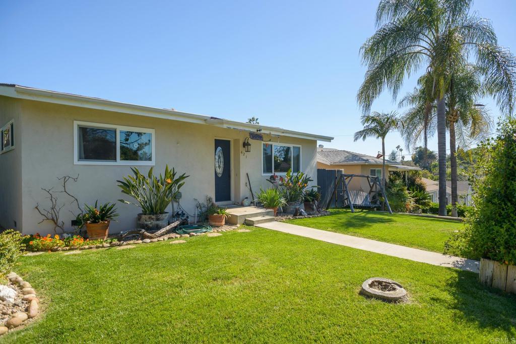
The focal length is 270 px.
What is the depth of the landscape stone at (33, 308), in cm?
303.3
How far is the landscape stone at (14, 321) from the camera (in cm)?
281.1
